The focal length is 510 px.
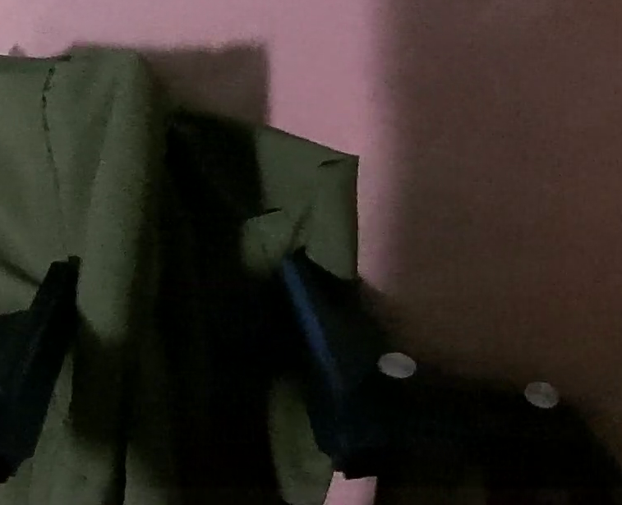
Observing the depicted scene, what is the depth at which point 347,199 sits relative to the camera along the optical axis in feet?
0.357

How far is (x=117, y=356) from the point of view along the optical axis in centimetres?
9.9

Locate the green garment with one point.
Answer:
(32,189)

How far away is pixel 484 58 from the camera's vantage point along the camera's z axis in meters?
0.095

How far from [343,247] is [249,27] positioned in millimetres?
71

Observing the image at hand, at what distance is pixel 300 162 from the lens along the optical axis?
0.111 m

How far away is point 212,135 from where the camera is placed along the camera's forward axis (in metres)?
0.119

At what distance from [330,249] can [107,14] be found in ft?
0.488

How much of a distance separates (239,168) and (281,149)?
11 millimetres

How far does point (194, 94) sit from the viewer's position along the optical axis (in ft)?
0.477

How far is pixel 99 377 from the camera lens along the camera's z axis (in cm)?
9.8

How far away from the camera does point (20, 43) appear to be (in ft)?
0.790

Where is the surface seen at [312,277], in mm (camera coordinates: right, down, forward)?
(0, 5, 102)

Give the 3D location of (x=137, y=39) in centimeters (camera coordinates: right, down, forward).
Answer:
(-6.1, -7.7, 16.5)
